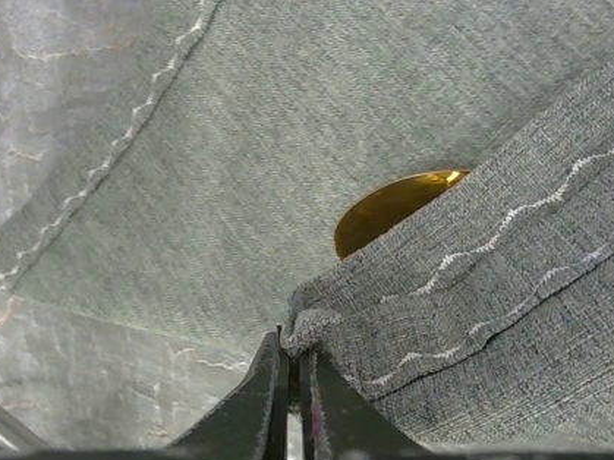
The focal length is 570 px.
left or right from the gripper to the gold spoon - Right.
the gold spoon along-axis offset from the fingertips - 2.4 inches.
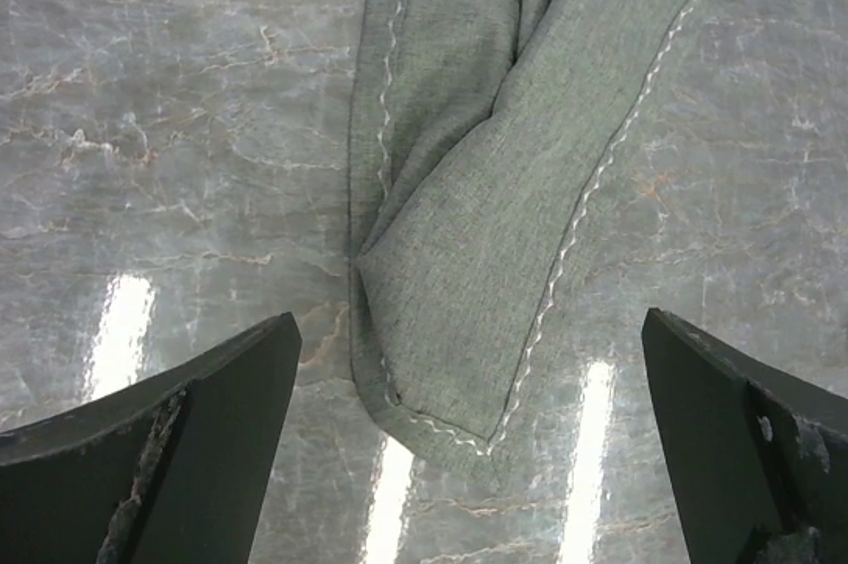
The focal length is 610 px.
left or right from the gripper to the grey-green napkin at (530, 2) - Right.
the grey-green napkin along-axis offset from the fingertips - 11.3 inches.
